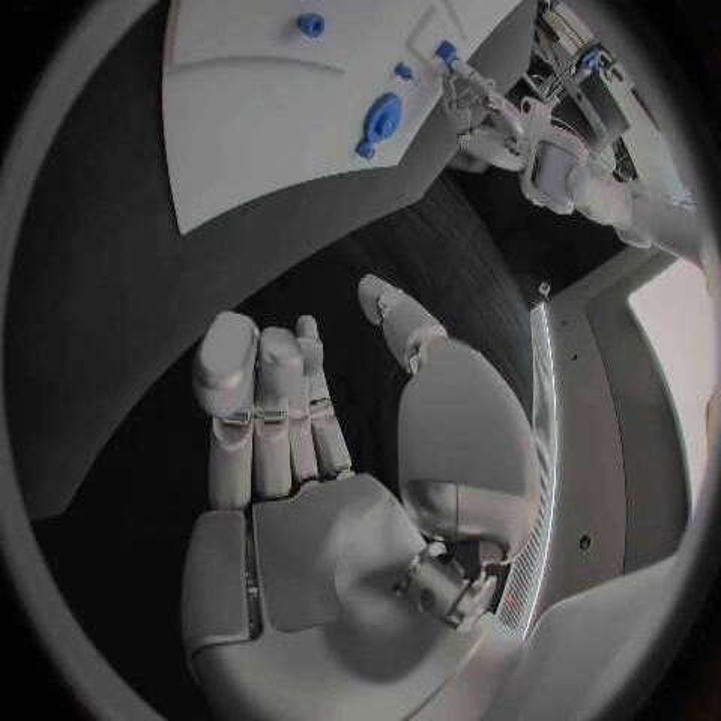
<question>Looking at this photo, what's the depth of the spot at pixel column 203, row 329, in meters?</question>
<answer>0.256</answer>
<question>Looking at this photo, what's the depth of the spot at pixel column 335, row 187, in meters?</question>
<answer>0.266</answer>
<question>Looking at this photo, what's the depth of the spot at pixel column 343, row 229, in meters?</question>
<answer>0.419</answer>
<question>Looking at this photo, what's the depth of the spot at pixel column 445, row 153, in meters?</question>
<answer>0.474</answer>
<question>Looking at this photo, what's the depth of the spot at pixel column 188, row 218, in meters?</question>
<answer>0.119</answer>
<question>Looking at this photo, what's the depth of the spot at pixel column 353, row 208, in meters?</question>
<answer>0.372</answer>
